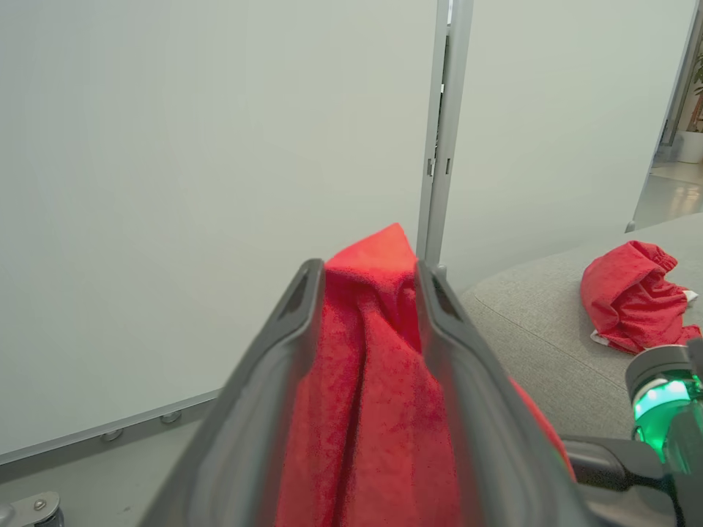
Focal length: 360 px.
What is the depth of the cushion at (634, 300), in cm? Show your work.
Real size ≈ 10.9 cm
Endpoints: (589, 318), (676, 284)
Size in the image = √((676 − 589)² + (318 − 284)²) = 93 px
Depth = focal length × real size ÷ size in the image = 360 × 10.9 ÷ 93 = 42.2 cm
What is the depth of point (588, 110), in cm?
93.1
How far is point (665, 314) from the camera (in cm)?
40.8
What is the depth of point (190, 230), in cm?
61.0
